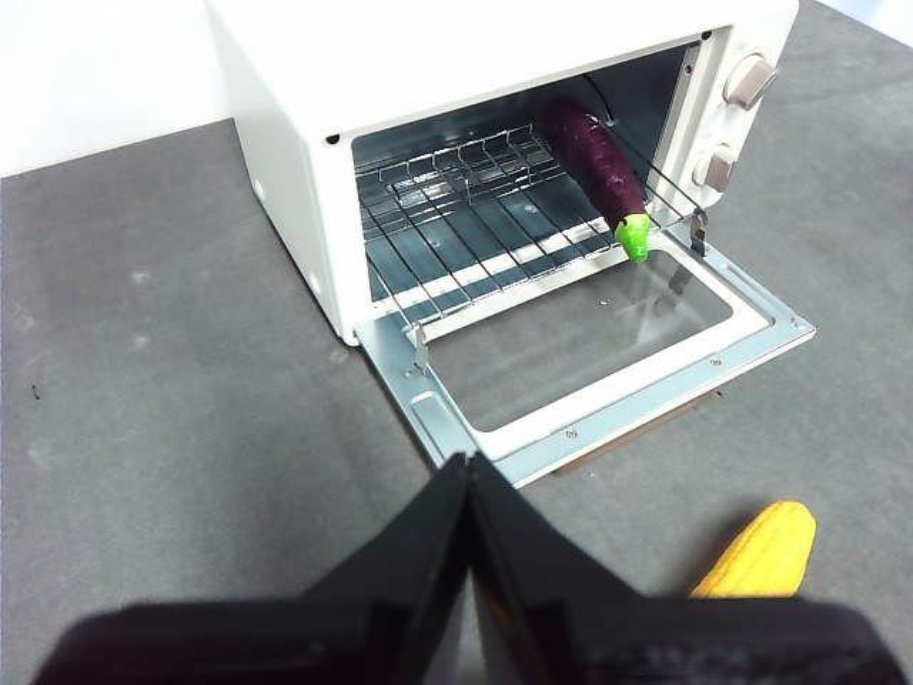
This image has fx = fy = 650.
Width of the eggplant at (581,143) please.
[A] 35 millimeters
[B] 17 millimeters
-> [A]
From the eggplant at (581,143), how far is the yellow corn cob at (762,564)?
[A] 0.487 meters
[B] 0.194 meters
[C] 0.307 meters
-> [C]
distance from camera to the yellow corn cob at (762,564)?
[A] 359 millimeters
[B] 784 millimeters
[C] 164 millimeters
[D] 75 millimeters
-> [A]
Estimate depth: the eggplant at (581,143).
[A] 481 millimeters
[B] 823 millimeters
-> [A]
